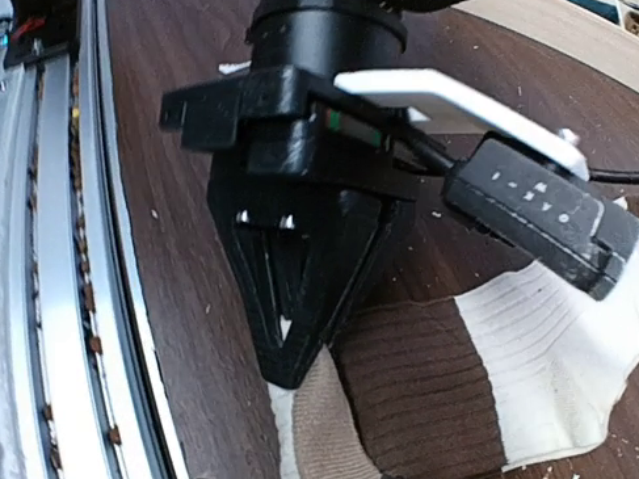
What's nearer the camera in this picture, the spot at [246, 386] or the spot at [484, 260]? spot at [246, 386]
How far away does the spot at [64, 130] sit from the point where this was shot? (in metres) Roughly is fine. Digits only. 0.26
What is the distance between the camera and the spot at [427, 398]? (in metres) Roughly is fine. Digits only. 0.18
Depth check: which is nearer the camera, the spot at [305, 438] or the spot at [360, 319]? spot at [305, 438]
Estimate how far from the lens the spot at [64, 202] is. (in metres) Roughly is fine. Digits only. 0.22
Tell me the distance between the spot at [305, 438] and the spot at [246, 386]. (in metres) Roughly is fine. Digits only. 0.04
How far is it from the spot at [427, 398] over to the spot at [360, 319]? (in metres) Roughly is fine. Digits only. 0.05
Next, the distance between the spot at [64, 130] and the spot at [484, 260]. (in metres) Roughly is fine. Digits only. 0.27
